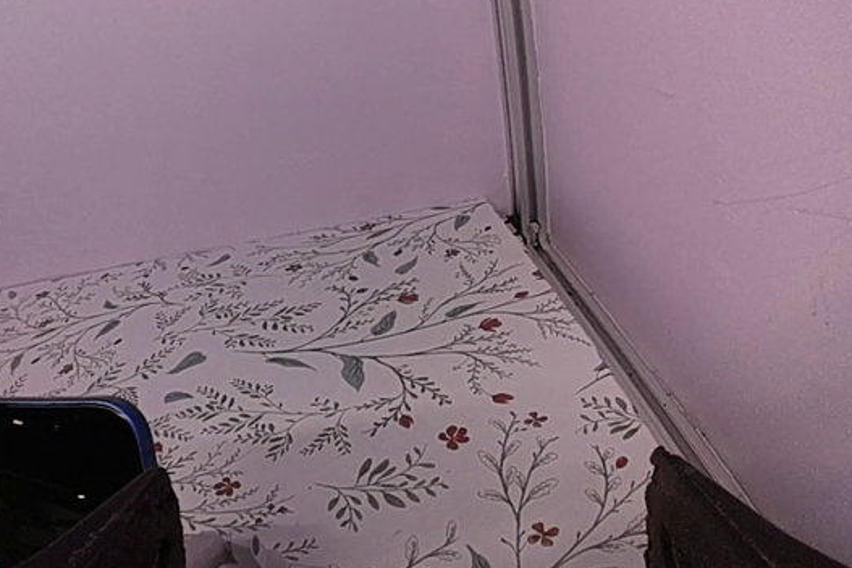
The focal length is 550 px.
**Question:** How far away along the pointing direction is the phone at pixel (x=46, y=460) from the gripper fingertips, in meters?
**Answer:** 0.019 meters

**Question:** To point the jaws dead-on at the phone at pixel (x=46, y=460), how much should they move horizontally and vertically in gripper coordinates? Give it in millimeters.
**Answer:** left 102 millimeters, then down 26 millimeters

